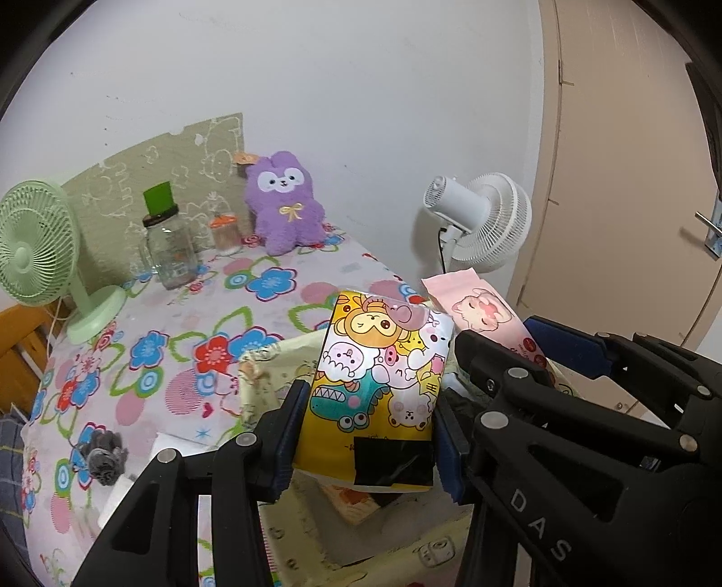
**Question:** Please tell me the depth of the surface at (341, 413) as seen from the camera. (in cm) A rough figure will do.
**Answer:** About 9 cm

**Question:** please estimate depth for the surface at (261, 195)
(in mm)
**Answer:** About 452 mm

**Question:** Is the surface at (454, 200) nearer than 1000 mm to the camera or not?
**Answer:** Yes

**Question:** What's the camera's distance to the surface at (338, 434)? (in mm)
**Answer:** About 87 mm

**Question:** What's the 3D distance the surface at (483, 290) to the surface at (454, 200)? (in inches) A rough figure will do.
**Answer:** About 21 in

